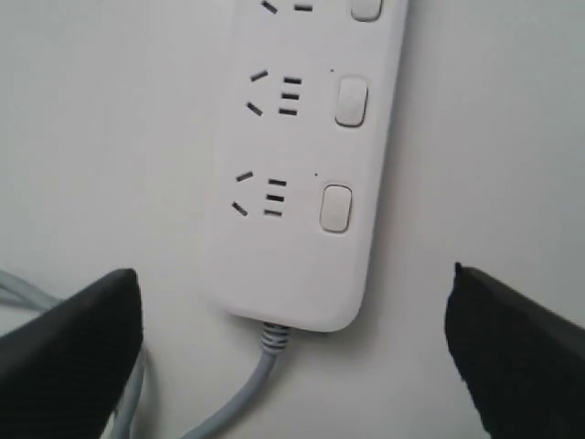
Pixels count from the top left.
Can you see the can? no
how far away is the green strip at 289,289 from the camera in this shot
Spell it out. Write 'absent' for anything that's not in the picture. absent
Point to the strip. Write 'absent' for anything that's not in the picture. 302,183
